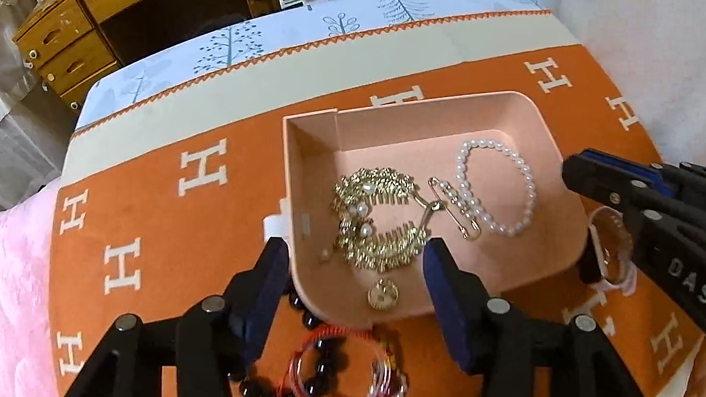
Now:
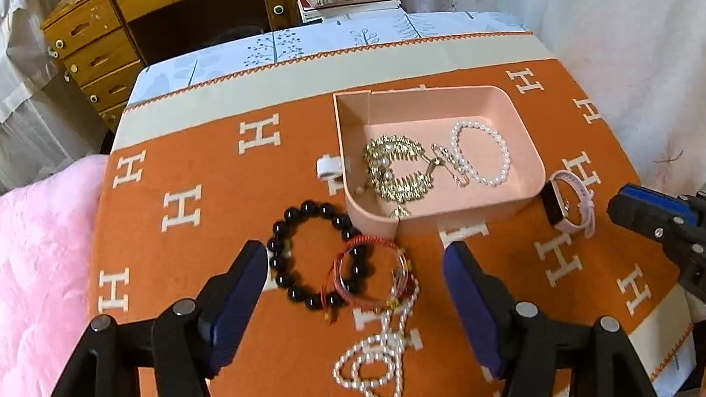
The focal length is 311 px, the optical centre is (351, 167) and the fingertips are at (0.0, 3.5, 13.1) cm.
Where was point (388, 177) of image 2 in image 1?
[366, 233]
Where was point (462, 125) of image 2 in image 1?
[471, 146]
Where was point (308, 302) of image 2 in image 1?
out of view
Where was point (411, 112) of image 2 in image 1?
[400, 130]
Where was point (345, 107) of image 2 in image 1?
[303, 133]
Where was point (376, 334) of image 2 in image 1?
out of view
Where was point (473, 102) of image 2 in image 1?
[486, 111]
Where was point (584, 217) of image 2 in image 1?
[623, 270]
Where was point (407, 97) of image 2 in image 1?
[392, 113]
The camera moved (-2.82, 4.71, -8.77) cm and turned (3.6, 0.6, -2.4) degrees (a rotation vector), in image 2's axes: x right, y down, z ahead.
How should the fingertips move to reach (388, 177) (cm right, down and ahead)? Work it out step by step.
Match in image 1: (366, 233)
Lens distortion: small
With the camera's turn undone = (366, 233) rotated by (-3.6, -0.6, 2.4) degrees = (360, 254)
Parallax in y = 254 - 177 = 77 px
Pixels from centre = 254 - 167 = 87 px
Depth = (focal length × move down - pixels from centre × move ahead) / parallax = (311 × 4.71 - 87 × (-8.77)) / 77 = (1464.81 - (-762.99)) / 77 = 2227.8 / 77 = 28.9 cm
Right of the camera = (x - centre x) × depth / focal length = (388 - 351) × 28.9 / 311 = 3.4 cm
Down from the camera = (y - centre y) × depth / focal length = (177 - 167) × 28.9 / 311 = 0.9 cm
From the fingertips = (right, down, depth) - fingertips = (3.4, 0.9, 28.9) - (0.0, 3.5, 13.1) = (3.4, -2.6, 15.8) cm
Between the fingers? no
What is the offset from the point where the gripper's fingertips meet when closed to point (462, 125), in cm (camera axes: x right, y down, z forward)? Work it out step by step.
Match in image 1: (471, 146)
Lens distortion: small
With the camera's turn undone = (471, 146) rotated by (-3.6, -0.6, 2.4) degrees = (467, 171)
Parallax in y = 171 - 125 = 46 px
Pixels from centre = 171 - 167 = 4 px
Depth = (focal length × move down - pixels from centre × move ahead) / parallax = (311 × 4.71 - 4 × (-8.77)) / 46 = (1464.81 - (-35.08)) / 46 = 1499.89 / 46 = 32.6 cm
Right of the camera ≈ 12.2 cm
Down from the camera ≈ -4.7 cm
From the fingertips = (right, down, depth) - fingertips = (12.2, -4.7, 32.6) - (0.0, 3.5, 13.1) = (12.2, -8.2, 19.5) cm
Between the fingers? no
